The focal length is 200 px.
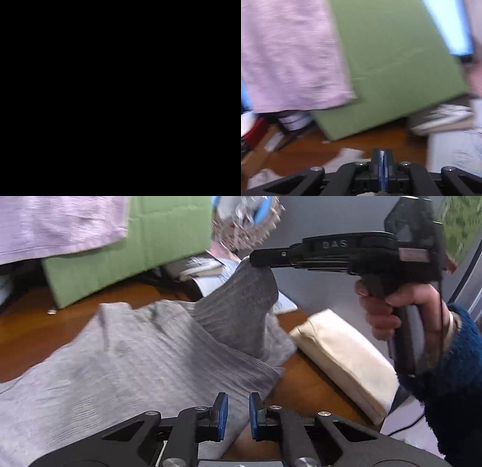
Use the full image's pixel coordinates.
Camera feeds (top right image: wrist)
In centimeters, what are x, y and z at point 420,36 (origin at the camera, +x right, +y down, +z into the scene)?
(8.5, -9.1, 28.3)

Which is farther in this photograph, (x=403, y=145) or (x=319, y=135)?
(x=319, y=135)

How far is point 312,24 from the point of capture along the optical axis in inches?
12.21

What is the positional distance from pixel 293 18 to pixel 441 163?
12.65 inches

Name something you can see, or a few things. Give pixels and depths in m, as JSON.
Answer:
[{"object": "green board", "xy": [386, 34], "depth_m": 0.296}, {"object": "pink towel", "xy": [277, 34], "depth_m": 0.343}]

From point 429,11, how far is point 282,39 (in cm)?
25.1

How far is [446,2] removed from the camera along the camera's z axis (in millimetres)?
273

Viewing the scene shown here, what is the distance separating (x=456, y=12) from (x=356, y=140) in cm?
30.3

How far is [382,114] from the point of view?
0.364 meters

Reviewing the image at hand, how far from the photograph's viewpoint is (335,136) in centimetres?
42.7

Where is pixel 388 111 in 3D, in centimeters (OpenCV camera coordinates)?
(4.6, 2.4, 35.6)

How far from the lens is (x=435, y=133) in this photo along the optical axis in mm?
297

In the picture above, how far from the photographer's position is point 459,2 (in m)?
0.269

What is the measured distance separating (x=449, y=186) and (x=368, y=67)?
27.1 centimetres

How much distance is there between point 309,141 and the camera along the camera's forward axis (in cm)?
48.6

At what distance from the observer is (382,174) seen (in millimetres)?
98

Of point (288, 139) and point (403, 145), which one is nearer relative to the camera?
point (403, 145)

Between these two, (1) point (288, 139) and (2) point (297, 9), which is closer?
(2) point (297, 9)
